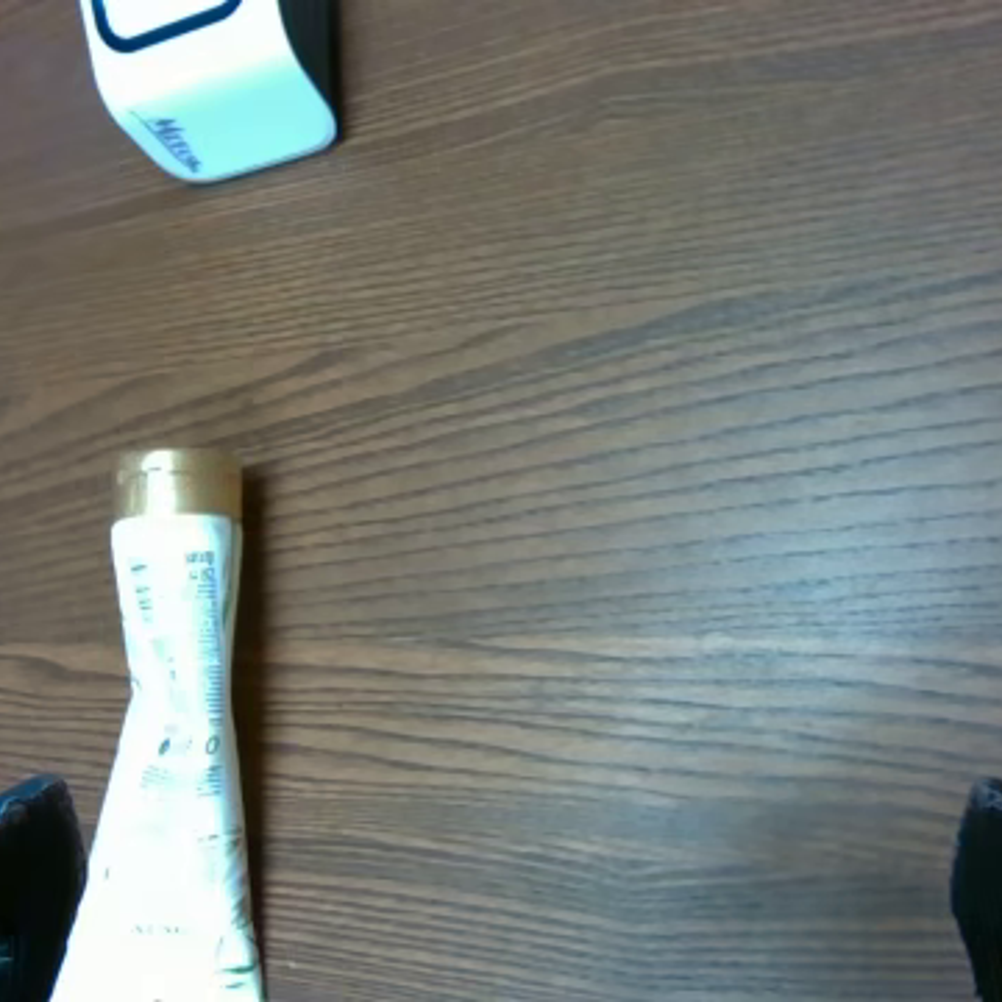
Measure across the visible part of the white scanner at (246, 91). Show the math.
Real size: about 9.4 cm
Opposite edges: (101, 91), (332, 91)
Size in pixels = 332 - 101 = 231 px
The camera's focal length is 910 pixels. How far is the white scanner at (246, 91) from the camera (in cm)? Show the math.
Distance = focal length * real size / size in pixels = 910 * 9.4 / 231 = 37.0 cm
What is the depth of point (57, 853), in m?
0.091
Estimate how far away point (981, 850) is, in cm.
8.9
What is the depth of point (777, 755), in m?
0.288
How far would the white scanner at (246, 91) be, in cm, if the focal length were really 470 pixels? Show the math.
Distance = focal length * real size / size in pixels = 470 * 9.4 / 231 = 19.1 cm
